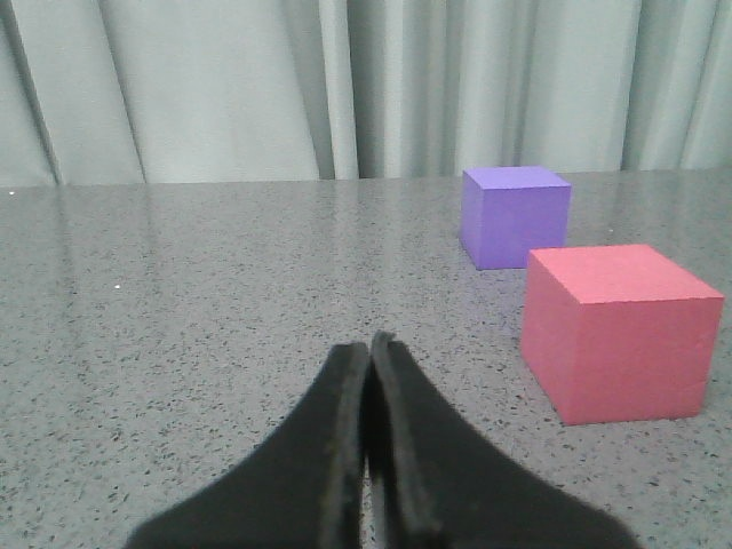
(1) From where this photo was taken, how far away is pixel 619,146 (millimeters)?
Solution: About 653 mm
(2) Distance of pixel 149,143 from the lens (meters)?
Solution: About 0.630 m
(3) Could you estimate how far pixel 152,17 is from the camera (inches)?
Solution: About 22.9 in
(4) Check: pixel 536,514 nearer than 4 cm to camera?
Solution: No
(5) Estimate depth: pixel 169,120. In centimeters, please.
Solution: About 62.1 cm
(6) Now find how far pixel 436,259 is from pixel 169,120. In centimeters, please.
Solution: About 36.8 cm
